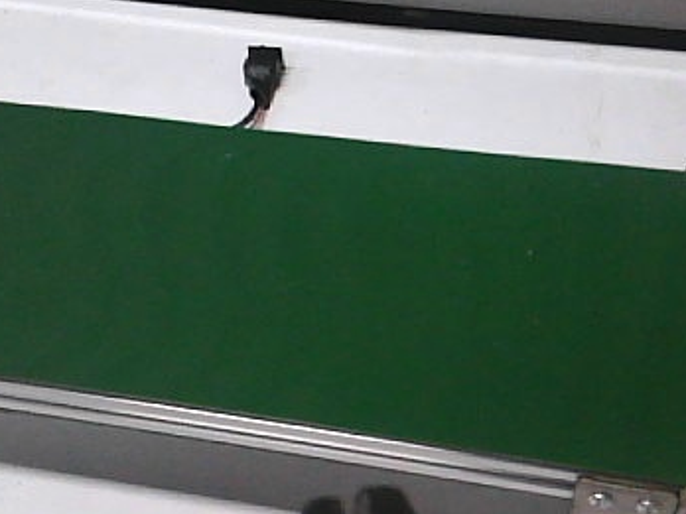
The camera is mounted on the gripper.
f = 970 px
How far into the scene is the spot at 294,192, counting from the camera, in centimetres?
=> It's about 41.6 cm away.
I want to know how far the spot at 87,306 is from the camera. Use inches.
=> Around 15.1 in.
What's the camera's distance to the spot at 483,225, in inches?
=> About 15.6 in.
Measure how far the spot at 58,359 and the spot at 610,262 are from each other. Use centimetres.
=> Looks like 21.6 cm.
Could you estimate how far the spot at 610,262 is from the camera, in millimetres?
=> It's roughly 380 mm from the lens.
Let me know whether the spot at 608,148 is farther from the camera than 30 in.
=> no
